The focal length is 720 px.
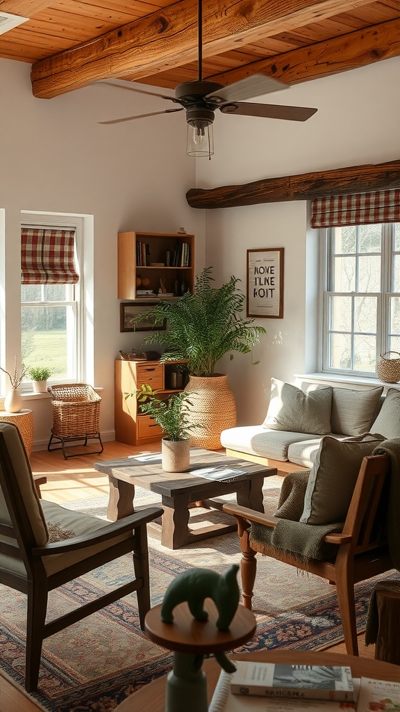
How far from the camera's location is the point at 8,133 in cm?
645

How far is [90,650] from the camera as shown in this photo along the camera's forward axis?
308 centimetres

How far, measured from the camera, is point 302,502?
132 inches

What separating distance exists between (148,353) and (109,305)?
627mm

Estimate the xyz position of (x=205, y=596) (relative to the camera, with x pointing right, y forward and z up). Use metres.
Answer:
(0.01, 1.43, -0.48)

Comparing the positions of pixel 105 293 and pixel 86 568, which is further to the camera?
pixel 105 293

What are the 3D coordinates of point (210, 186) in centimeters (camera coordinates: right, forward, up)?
(12, 778, 182)

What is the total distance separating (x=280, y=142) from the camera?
6.94 meters

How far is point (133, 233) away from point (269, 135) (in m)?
1.63

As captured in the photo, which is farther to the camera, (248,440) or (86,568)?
(248,440)

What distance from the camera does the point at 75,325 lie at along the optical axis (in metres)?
7.27

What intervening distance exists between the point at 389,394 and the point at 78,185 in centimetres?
359

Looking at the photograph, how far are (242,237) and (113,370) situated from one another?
191 centimetres

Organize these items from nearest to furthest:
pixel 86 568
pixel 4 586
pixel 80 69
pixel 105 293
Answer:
1. pixel 86 568
2. pixel 4 586
3. pixel 80 69
4. pixel 105 293

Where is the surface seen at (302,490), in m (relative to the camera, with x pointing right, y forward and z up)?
(0.48, 3.36, -0.62)

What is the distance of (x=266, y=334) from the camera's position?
7.30 m

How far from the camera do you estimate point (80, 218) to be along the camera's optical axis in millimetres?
7184

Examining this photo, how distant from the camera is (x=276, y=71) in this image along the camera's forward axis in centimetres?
660

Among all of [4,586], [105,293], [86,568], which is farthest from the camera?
[105,293]

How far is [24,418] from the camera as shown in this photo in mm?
6340

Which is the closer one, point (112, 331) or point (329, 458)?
point (329, 458)

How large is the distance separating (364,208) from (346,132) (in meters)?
0.71

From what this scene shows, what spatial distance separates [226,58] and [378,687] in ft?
19.5
